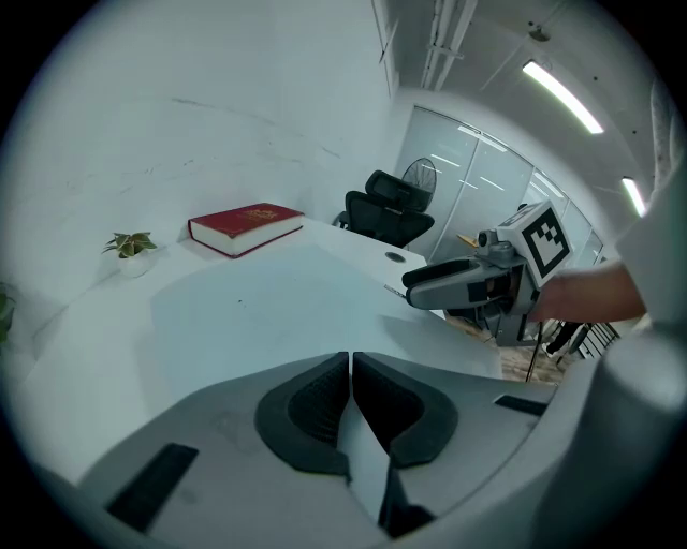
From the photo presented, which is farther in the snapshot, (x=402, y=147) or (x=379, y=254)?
(x=402, y=147)

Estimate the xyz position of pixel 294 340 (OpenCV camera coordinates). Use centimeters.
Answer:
(-6.0, 8.1, 17.5)

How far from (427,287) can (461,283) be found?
0.106ft

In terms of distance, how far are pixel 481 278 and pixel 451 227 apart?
261.1 centimetres

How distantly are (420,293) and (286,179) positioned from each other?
647 millimetres

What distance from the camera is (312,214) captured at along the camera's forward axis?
91.7cm

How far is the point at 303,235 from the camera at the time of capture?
1.484 ft

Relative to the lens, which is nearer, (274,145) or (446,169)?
(274,145)

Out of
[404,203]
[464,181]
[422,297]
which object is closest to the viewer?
[422,297]

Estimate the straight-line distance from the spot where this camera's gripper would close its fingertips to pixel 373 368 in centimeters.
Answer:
3.0

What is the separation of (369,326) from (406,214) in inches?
28.14

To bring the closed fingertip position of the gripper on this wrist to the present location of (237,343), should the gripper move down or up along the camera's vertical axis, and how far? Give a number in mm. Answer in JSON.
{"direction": "down", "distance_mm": 26}

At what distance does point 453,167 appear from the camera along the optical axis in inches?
71.91

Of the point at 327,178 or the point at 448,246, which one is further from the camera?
the point at 448,246

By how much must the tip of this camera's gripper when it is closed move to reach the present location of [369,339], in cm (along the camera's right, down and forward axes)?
(2.2, 3.5, 9.0)

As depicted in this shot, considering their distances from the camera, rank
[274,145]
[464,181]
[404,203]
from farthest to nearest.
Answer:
[464,181] > [404,203] > [274,145]

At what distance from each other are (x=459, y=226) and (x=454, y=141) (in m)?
1.277

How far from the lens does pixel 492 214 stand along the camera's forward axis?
1891mm

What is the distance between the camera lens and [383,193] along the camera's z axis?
0.738 metres

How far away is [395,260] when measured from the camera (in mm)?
465

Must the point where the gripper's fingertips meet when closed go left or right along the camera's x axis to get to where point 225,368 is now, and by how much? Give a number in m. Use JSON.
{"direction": "left", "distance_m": 0.126}

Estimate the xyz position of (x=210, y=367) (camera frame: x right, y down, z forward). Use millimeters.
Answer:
(-134, 95, 117)

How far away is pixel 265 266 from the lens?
0.286 meters

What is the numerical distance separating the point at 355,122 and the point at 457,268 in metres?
1.269

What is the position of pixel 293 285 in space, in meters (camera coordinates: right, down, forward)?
(-0.087, 0.023, 0.259)

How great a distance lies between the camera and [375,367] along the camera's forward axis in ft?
0.268

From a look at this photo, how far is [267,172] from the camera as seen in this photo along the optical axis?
0.460 meters
